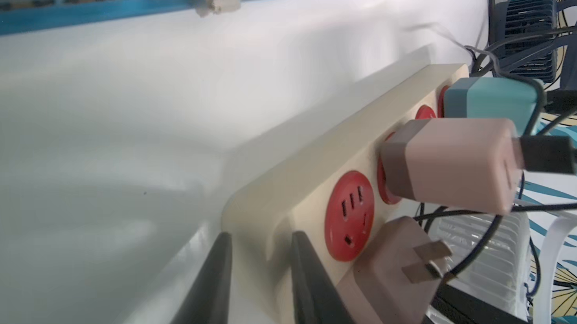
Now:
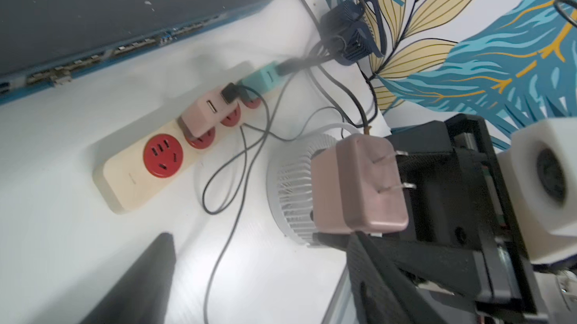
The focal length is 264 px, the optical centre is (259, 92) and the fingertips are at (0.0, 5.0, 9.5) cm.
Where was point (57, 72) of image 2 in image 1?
out of view
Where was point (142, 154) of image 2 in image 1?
[325, 208]
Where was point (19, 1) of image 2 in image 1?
out of view
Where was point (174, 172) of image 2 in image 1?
[356, 253]
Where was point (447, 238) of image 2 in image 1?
out of view
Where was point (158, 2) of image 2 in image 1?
out of view
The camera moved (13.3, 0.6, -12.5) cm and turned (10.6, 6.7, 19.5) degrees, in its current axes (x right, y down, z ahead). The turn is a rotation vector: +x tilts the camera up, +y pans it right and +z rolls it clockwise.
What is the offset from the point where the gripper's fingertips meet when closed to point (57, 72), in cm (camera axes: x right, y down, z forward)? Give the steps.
Same point in image 1: out of view, so can't triangulate
Estimated depth ~ 21.3 cm
Right of the camera = (x - centre x) * depth / focal length = (57 - 259) * 21.3 / 264 = -16.3 cm
Down from the camera = (y - centre y) * depth / focal length = (72 - 92) * 21.3 / 264 = -1.6 cm
From the fingertips = (right, down, depth) - fingertips = (-16.3, -1.6, 21.3) - (0.0, 5.0, 9.5) = (-16.3, -6.6, 11.8) cm
Between the fingers? no
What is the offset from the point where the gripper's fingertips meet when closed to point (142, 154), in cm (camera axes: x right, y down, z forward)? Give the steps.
Same point in image 1: (325, 208)
Lens distortion: small
With the camera's turn undone = (325, 208) rotated by (-10.6, -6.7, -19.5) degrees = (343, 240)
Disparity in x = 343 - 142 = 201 px
Pixels from centre = 343 - 259 = 84 px
Depth = (focal length * move right - pixels from centre * move ahead) / disparity = (264 * 13.3 - 84 * (-12.5)) / 201 = (3511.2 - (-1050)) / 201 = 4561.2 / 201 = 22.7 cm
Right of the camera ~ -10.1 cm
Down from the camera ~ 5.0 cm
From the fingertips = (right, down, depth) - fingertips = (-10.1, 5.0, 22.7) - (0.0, 5.0, 9.5) = (-10.1, 0.0, 13.2) cm
Between the fingers? no
